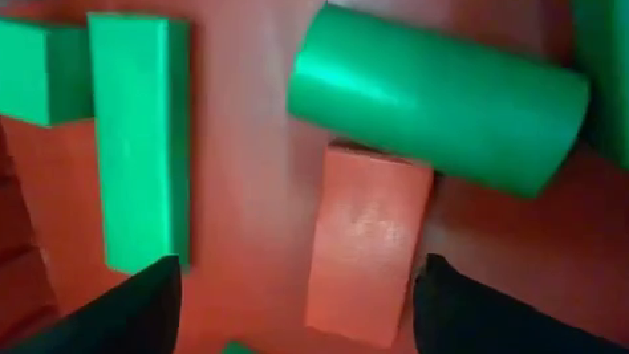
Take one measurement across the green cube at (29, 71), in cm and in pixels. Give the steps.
Real size ≈ 3.2 cm
Opposite edges: (29, 20), (29, 122)
Size in the image = 122 − 20 = 102 px
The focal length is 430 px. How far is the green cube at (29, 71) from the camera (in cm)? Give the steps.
Distance = focal length × real size ÷ size in the image = 430 × 3.2 ÷ 102 = 13.5 cm
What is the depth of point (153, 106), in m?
0.136
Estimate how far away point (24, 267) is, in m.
0.191
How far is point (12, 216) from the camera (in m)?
0.187
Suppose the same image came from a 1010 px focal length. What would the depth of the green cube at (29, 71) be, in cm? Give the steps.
Distance = focal length × real size ÷ size in the image = 1010 × 3.2 ÷ 102 = 31.7 cm
